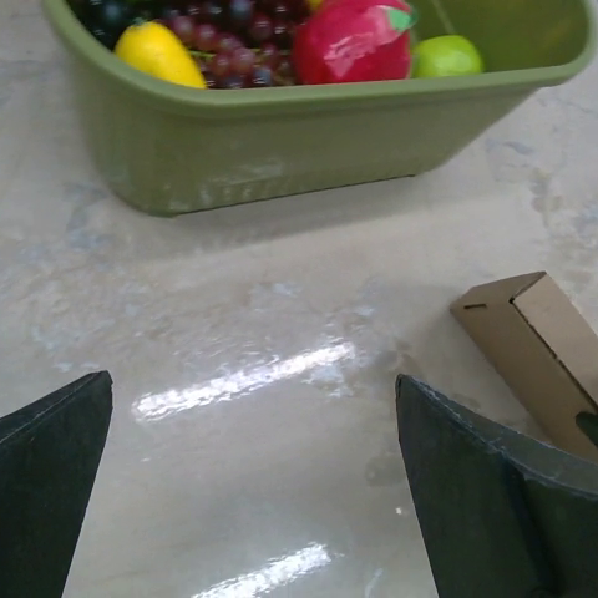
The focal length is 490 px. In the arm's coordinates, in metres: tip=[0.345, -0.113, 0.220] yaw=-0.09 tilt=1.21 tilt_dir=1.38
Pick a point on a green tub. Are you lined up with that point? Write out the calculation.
Green tub: pixel (175, 148)
Spot straight below the gripper: (183, 438)
Offset right in the picture: about -0.026 m
Offset up in the picture: about 0.150 m
Picture right, in the arm's axes = (cos(yaw), sin(yaw)) = (cos(-0.09), sin(-0.09)) = (0.996, -0.090)
Picture up, in the arm's axes = (-sin(yaw), cos(yaw)) = (0.090, 0.996)
Move = offset right * picture right + offset up * picture up = -0.026 * (0.996, -0.090) + 0.150 * (0.090, 0.996) = (-0.012, 0.152) m
New position = tip + move = (0.345, -0.113) + (-0.012, 0.152) = (0.333, 0.039) m
Distance to move = sqrt((-0.012)^2 + 0.152^2) = 0.152 m
Lined up (within 0.02 m)? 0.152 >= 0.02, so no
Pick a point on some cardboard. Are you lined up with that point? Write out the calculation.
Cardboard: pixel (523, 323)
Spot straight below the gripper: (183, 438)
Offset right in the picture: about 0.199 m
Offset up in the picture: about 0.066 m
Picture right, in the arm's axes = (cos(yaw), sin(yaw)) = (cos(-0.09), sin(-0.09)) = (0.996, -0.090)
Picture up, in the arm's axes = (-sin(yaw), cos(yaw)) = (0.090, 0.996)
Move = offset right * picture right + offset up * picture up = 0.199 * (0.996, -0.090) + 0.066 * (0.090, 0.996) = (0.204, 0.048) m
New position = tip + move = (0.345, -0.113) + (0.204, 0.048) = (0.549, -0.065) m
Distance to move = sqrt(0.204^2 + 0.048^2) = 0.210 m
Lined up (within 0.02 m)? 0.210 >= 0.02, so no
